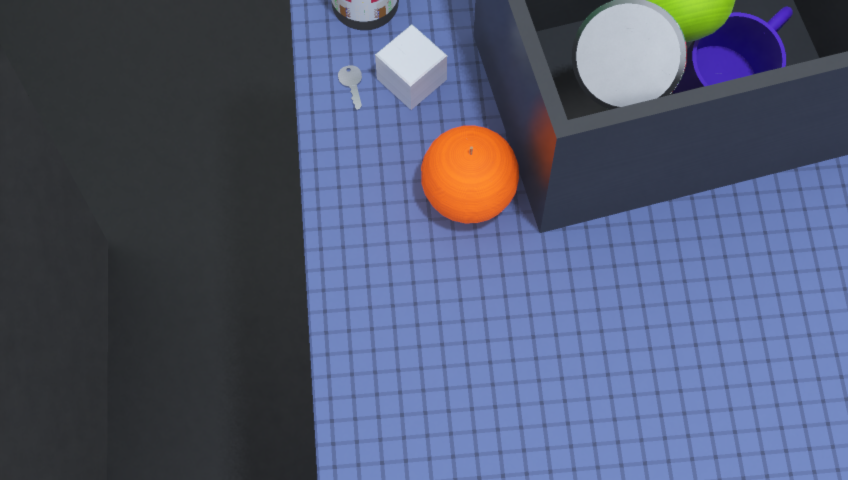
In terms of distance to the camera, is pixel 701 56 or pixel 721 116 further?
pixel 701 56

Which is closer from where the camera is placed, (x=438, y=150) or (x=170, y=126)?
(x=438, y=150)

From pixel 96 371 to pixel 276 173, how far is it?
0.393 metres

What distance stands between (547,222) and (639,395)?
0.525 ft

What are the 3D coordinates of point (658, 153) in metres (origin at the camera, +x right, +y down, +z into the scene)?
(0.182, -0.067, 1.063)

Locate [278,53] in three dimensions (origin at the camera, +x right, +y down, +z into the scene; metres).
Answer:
(-0.219, -0.281, 2.061)

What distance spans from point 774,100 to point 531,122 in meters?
0.184

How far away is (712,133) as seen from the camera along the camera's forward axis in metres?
1.056

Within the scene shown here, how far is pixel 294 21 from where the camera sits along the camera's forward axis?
1230 mm

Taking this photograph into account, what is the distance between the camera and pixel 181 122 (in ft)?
6.609

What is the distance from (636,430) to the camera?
3.536 feet

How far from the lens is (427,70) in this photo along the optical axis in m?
1.160

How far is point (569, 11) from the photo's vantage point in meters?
1.205

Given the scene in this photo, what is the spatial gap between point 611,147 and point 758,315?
0.205 metres

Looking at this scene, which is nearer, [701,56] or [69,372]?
[701,56]

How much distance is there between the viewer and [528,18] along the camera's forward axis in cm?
103.1

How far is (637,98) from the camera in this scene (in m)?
1.024

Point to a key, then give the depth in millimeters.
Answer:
(351,82), 1201 millimeters
